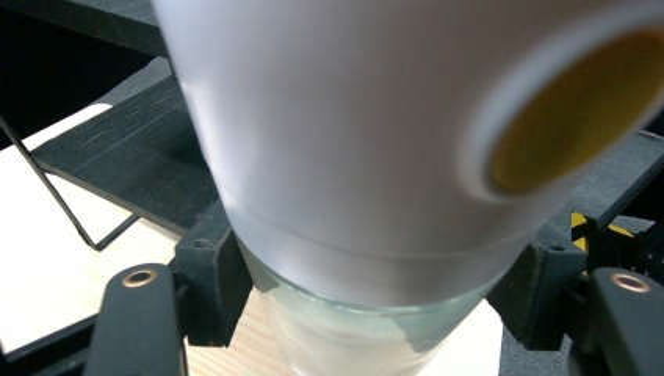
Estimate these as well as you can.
depth at the white-capped jar at (360, 141) ... 4.1cm
